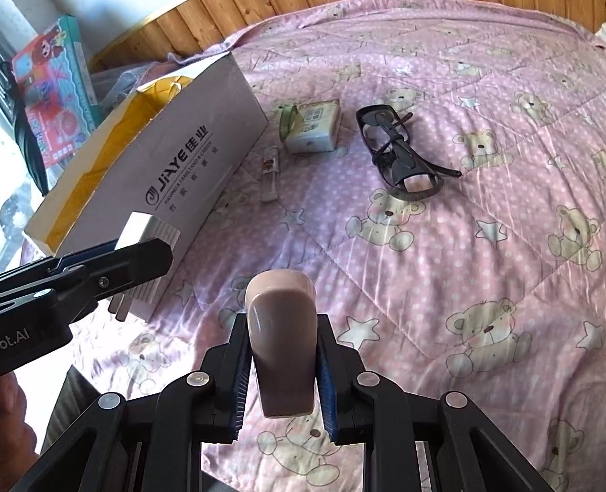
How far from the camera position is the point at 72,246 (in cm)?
18.2

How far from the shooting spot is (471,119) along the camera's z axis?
26.9 cm

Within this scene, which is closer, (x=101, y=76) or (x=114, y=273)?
(x=114, y=273)

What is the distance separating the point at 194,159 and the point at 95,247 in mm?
176

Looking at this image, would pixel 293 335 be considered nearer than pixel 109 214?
Yes

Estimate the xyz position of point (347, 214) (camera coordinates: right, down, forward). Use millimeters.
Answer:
(39, -27, 257)

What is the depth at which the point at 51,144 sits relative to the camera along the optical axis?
0.678 metres

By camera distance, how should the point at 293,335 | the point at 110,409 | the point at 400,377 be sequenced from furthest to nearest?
the point at 400,377 → the point at 293,335 → the point at 110,409

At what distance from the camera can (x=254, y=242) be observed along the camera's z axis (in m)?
0.274

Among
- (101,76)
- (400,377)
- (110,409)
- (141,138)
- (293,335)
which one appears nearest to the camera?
(110,409)

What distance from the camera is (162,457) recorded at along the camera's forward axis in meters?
0.046

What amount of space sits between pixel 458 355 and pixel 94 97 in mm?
1060

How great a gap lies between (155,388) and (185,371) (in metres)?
0.044

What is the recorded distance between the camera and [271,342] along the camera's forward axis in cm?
9.4

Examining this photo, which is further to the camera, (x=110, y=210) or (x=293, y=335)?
(x=110, y=210)

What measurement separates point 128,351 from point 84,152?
312mm

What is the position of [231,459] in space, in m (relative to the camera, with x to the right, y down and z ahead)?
(-0.049, 0.156, 0.169)

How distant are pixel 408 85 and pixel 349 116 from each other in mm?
101

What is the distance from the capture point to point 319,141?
0.302 m

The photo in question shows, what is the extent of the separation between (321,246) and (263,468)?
181mm

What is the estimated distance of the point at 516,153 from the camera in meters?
0.227

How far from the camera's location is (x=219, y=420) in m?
0.065

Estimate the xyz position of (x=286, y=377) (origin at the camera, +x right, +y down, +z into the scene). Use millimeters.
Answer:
(-5, 47, 97)
